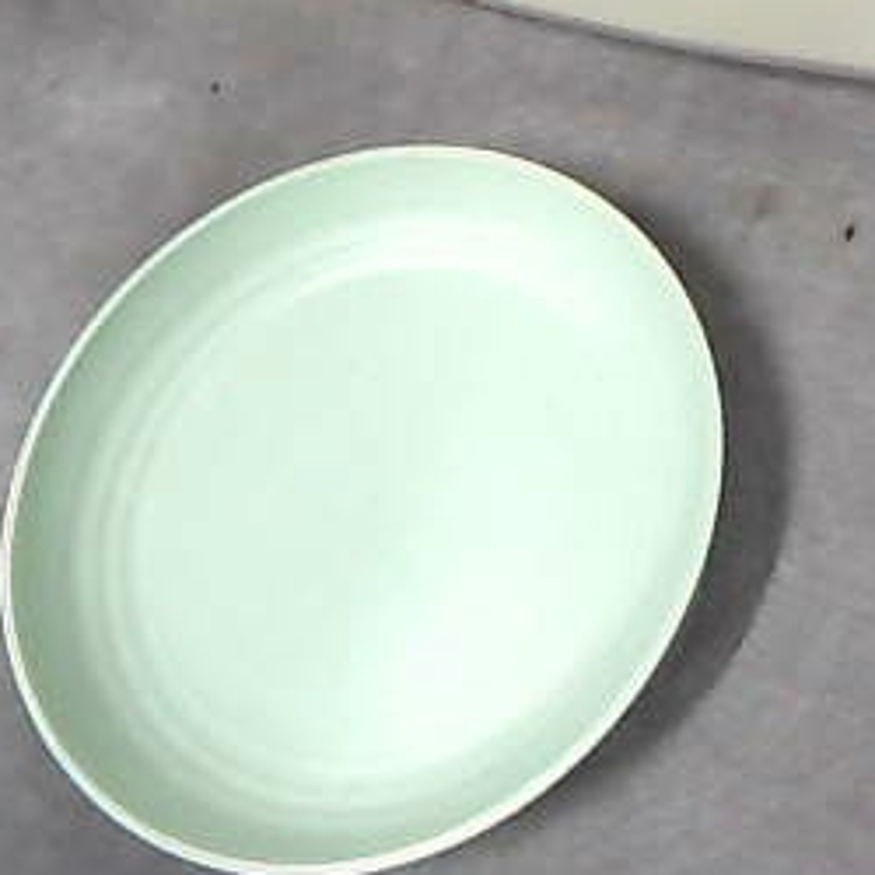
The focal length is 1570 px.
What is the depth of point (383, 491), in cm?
41.6
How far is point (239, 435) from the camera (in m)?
0.44
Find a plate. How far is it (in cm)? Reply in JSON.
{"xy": [362, 505], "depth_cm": 41.6}
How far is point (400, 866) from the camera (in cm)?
37.7
